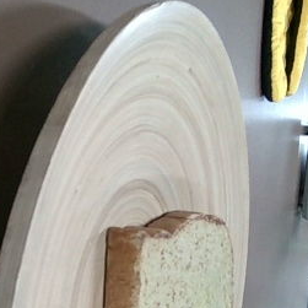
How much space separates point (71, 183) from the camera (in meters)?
0.179

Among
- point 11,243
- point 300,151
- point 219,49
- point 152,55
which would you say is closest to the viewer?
point 11,243

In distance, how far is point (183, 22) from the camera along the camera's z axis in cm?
23.1

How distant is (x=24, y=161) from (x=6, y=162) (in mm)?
12

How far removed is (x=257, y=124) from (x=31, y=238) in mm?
551

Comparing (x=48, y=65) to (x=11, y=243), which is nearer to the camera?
(x=11, y=243)

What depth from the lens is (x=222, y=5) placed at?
0.465 metres

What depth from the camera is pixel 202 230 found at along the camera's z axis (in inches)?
12.06

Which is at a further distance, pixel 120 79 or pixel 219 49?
pixel 219 49

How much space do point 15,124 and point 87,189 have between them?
0.041 metres

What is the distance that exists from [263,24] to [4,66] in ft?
1.663

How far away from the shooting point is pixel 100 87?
0.555ft

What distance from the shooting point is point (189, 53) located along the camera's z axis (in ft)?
0.852

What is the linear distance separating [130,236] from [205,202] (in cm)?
12.8

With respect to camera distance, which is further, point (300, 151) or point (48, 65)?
point (300, 151)

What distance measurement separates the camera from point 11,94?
186 mm

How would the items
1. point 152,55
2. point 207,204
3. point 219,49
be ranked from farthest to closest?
point 207,204
point 219,49
point 152,55

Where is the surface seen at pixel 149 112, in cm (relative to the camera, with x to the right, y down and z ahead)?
(-0.3, -2.1, 24.9)

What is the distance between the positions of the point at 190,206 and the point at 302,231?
3.651ft

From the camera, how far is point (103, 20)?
10.07 inches

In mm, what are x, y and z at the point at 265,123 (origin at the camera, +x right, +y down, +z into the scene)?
(152, -41, 714)

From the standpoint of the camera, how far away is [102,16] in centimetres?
25.4

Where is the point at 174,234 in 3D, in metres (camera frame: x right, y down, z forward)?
(0.011, 0.046, 0.270)
